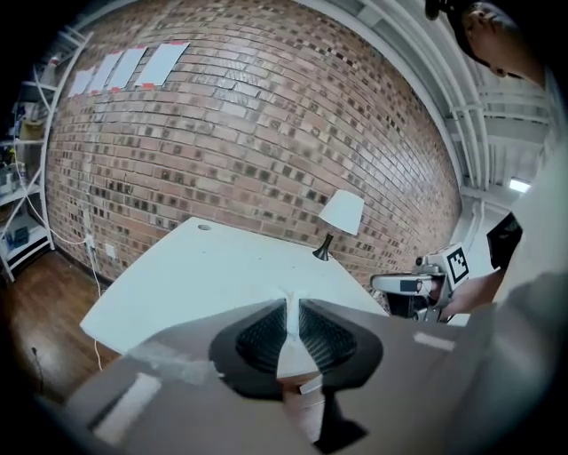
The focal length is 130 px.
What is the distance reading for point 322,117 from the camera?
55.7 centimetres

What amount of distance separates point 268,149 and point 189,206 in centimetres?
46.9

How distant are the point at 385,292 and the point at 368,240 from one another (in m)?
0.847

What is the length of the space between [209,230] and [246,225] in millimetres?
190

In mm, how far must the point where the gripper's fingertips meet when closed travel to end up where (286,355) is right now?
196

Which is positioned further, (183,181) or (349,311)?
(183,181)

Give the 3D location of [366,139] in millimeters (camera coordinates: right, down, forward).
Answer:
(470, -556, 648)

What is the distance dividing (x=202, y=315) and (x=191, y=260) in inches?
6.97

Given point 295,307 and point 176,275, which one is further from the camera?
point 176,275

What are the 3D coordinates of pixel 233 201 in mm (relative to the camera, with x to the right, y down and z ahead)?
(-263, -148, 613)

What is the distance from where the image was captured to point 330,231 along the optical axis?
812mm

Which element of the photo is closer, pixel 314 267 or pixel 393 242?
pixel 314 267

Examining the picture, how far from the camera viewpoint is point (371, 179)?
75.1cm

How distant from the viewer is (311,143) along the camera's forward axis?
0.597 metres

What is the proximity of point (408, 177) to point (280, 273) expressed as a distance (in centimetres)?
122.8

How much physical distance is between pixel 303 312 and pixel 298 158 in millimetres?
670

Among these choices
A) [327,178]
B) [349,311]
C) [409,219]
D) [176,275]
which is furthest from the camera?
[409,219]

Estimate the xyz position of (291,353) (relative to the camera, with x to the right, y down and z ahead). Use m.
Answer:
(0.006, 0.231, 0.203)

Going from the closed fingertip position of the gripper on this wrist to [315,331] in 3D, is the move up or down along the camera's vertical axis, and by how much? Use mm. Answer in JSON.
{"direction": "down", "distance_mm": 18}

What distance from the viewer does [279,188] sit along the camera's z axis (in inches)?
25.43

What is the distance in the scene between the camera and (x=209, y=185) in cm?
55.6

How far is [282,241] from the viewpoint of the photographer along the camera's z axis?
0.734m

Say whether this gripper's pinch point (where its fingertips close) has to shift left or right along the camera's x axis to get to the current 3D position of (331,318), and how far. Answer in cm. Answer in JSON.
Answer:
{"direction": "right", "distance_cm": 1.8}

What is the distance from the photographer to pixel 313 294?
15.62 inches

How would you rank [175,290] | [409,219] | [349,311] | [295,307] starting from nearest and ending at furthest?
[349,311], [295,307], [175,290], [409,219]

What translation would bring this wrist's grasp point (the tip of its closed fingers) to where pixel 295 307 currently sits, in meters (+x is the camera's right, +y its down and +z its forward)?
(-0.001, 0.014, 0.001)

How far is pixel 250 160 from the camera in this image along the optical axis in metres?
0.565
